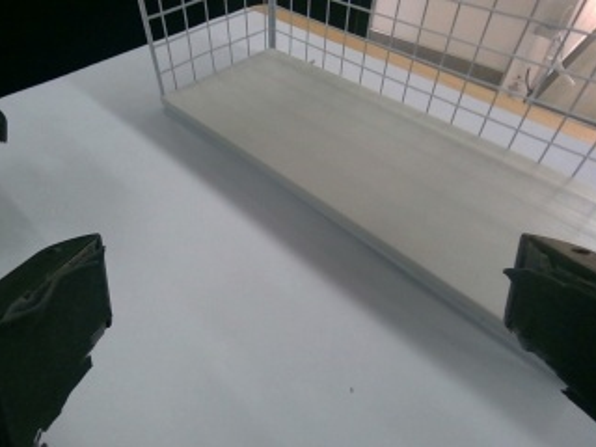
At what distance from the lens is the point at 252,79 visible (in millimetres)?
416

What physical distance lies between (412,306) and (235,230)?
0.13 m

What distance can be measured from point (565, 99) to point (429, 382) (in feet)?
5.26

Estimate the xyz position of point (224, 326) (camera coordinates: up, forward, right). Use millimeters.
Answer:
(-63, 246, -45)

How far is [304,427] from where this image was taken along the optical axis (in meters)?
0.21

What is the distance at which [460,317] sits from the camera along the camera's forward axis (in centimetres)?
25.2

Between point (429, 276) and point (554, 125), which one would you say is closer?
point (429, 276)

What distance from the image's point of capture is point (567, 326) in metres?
0.08

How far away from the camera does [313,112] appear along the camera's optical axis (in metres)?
0.37

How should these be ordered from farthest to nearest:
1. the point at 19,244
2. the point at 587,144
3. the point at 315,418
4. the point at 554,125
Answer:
the point at 554,125 → the point at 587,144 → the point at 19,244 → the point at 315,418

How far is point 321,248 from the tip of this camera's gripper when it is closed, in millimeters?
175

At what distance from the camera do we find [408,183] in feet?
1.02

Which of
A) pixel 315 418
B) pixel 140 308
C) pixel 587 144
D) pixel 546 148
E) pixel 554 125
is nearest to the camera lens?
pixel 315 418

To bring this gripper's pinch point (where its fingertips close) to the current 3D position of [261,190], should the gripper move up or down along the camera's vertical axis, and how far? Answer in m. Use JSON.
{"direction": "up", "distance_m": 0.033}

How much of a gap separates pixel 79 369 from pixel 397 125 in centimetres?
33.6

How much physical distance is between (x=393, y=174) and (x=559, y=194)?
119mm

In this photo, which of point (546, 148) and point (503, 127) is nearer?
point (546, 148)

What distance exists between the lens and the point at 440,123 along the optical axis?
1.199 ft

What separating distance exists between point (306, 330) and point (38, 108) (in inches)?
14.50

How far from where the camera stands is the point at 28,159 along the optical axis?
349 millimetres

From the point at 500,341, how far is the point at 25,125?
44.5 cm

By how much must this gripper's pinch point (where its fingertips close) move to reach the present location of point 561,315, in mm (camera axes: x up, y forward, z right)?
(-10, -36, 47)

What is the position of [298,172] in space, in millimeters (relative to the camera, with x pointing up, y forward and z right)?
(40, 318, 0)

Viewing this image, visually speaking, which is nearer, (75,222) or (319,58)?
(75,222)

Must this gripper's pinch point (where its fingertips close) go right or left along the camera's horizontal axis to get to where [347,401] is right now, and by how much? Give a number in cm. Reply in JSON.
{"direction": "right", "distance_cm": 2.5}

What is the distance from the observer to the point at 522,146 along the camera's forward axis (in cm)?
35.1

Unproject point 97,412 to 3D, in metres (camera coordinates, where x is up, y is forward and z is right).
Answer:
(-0.102, 0.211, -0.108)
